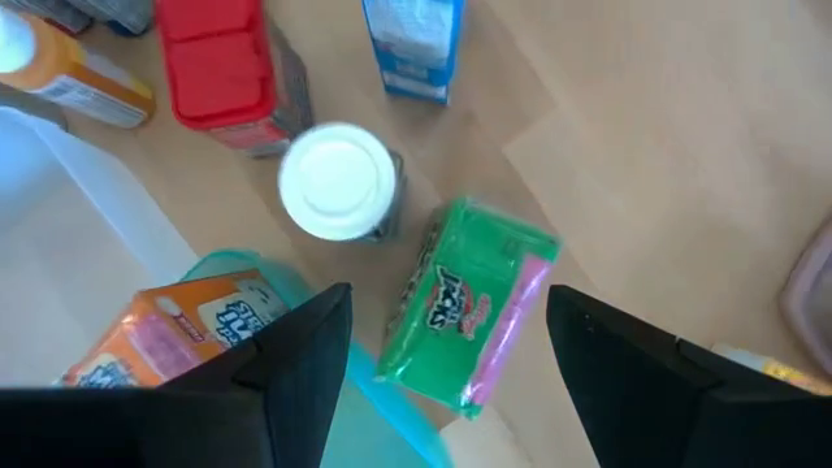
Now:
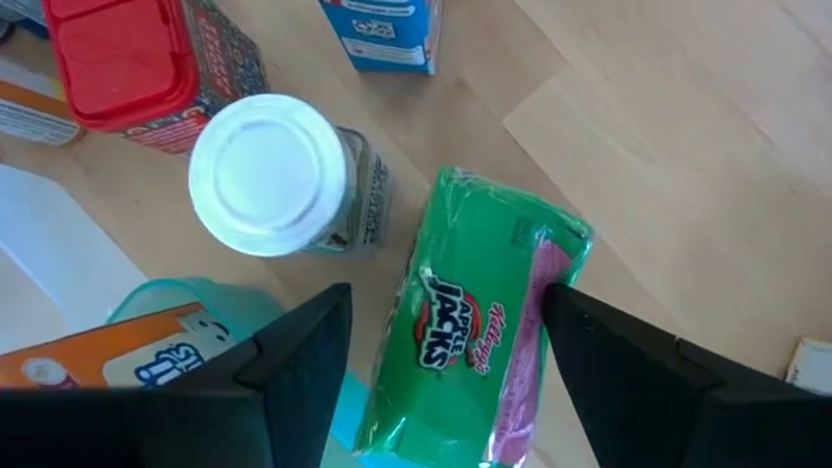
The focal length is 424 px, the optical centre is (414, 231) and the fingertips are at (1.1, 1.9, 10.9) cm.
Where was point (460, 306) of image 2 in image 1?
[459, 290]
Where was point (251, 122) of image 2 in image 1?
[333, 144]
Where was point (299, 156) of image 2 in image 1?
[364, 173]
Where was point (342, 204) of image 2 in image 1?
[388, 210]
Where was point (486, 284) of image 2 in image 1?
[479, 279]
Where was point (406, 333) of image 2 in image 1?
[423, 300]
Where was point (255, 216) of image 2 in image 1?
[327, 211]
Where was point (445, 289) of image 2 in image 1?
[450, 277]
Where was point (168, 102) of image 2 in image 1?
[251, 113]
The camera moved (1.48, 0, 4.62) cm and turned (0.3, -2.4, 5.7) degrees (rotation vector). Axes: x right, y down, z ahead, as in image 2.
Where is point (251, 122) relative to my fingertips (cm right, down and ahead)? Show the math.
In image 1: (333, 144)
Lens distortion: small
With the camera's turn undone = (333, 144) rotated by (-0.3, 2.4, -5.7) degrees = (343, 154)
Shift in x = 343 − 251 = 92 px
Pixels from centre = 343 − 414 = -71 px
Depth = (focal length × move right − pixels from centre × move ahead) ÷ shift = (424 × 1.48 − (-71) × 4.62) ÷ 92 = (627.52 − (-328.02)) ÷ 92 = 955.54 ÷ 92 = 10.4 cm
Right of the camera = (x − centre x) × depth ÷ focal length = (251 − 414) × 10.4 ÷ 424 = -4.0 cm
Down from the camera = (y − centre y) × depth ÷ focal length = (122 − 231) × 10.4 ÷ 424 = -2.7 cm
Offset = (right, down, depth) − fingertips = (-4.0, -2.7, 10.4) − (1.1, 1.9, 10.9) = (-5.1, -4.6, -0.5) cm
Between the fingers? no
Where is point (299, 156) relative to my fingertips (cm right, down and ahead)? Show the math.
In image 1: (364, 173)
Lens distortion: small
With the camera's turn undone = (364, 173) rotated by (-0.3, 2.4, -5.7) degrees = (377, 180)
Shift in x = 377 − 299 = 78 px
Pixels from centre = 377 − 414 = -37 px
Depth = (focal length × move right − pixels from centre × move ahead) ÷ shift = (424 × 1.48 − (-37) × 4.62) ÷ 78 = (627.52 − (-170.94)) ÷ 78 = 798.46 ÷ 78 = 10.2 cm
Right of the camera = (x − centre x) × depth ÷ focal length = (299 − 414) × 10.2 ÷ 424 = -2.8 cm
Down from the camera = (y − centre y) × depth ÷ focal length = (156 − 231) × 10.2 ÷ 424 = -1.8 cm
Offset = (right, down, depth) − fingertips = (-2.8, -1.8, 10.2) − (1.1, 1.9, 10.9) = (-3.9, -3.7, -0.7) cm
Between the fingers? no
